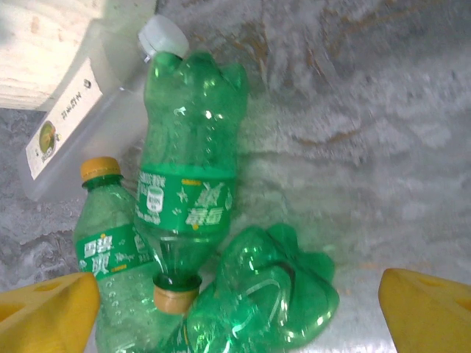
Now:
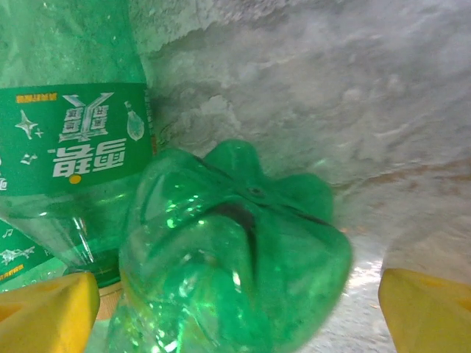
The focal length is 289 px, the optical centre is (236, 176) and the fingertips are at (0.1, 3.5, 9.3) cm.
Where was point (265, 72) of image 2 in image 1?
[309, 187]
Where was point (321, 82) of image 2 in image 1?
[339, 202]
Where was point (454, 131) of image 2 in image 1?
[406, 249]
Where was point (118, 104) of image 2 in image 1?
[224, 190]
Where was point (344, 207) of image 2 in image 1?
[341, 276]
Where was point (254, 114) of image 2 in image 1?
[297, 208]
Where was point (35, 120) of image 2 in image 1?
[186, 193]
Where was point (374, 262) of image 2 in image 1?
[350, 315]
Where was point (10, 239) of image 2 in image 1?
[123, 246]
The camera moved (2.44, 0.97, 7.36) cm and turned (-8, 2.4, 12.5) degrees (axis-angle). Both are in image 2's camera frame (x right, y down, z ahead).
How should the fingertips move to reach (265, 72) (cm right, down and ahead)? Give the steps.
Same point in image 1: (309, 187)
Lens distortion: small
With the camera's turn undone = (309, 187) rotated by (8, -2.4, -12.5) degrees = (293, 132)
Parallax in y = 132 − 72 = 60 px
Pixels from centre = 132 − 176 = -44 px
Depth = (focal length × move down − pixels from centre × move ahead) / parallax = (289 × 0.97 − (-44) × 7.36) / 60 = (280.33 − (-323.84)) / 60 = 604.17 / 60 = 10.1 cm
Right of the camera = (x − centre x) × depth / focal length = (265 − 236) × 10.1 / 289 = 1.0 cm
Down from the camera = (y − centre y) × depth / focal length = (72 − 176) × 10.1 / 289 = -3.6 cm
From the fingertips = (right, down, depth) − fingertips = (1.0, -3.6, 10.1) − (0.1, 3.5, 9.3) = (0.9, -7.1, 0.8) cm
Would the fingertips close on that exact spot? no
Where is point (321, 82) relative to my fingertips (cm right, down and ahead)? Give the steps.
Same point in image 1: (339, 202)
Lens distortion: small
With the camera's turn undone = (339, 202) rotated by (8, -2.4, -12.5) degrees = (325, 140)
Parallax in y = 140 − 82 = 58 px
Pixels from centre = 140 − 176 = -36 px
Depth = (focal length × move down − pixels from centre × move ahead) / parallax = (289 × 0.97 − (-36) × 7.36) / 58 = (280.33 − (-264.96)) / 58 = 545.29 / 58 = 9.4 cm
Right of the camera = (x − centre x) × depth / focal length = (321 − 236) × 9.4 / 289 = 2.8 cm
Down from the camera = (y − centre y) × depth / focal length = (82 − 176) × 9.4 / 289 = -3.1 cm
From the fingertips = (right, down, depth) − fingertips = (2.8, -3.1, 9.4) − (0.1, 3.5, 9.3) = (2.7, -6.6, 0.1) cm
Would the fingertips close on that exact spot? no
